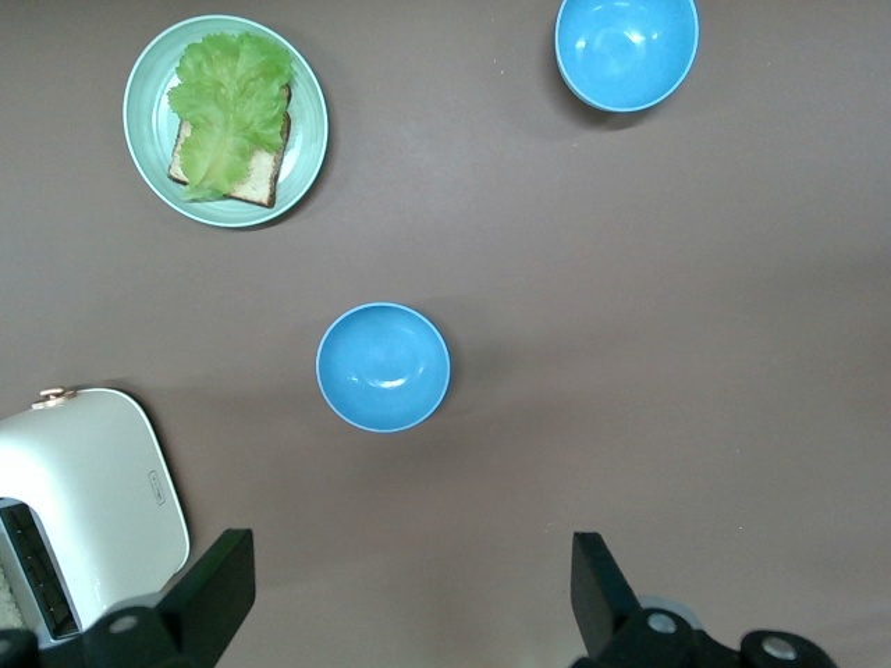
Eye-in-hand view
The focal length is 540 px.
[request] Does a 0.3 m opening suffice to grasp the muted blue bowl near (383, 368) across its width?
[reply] Yes.
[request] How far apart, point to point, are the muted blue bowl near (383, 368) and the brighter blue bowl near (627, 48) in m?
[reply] About 0.417 m.
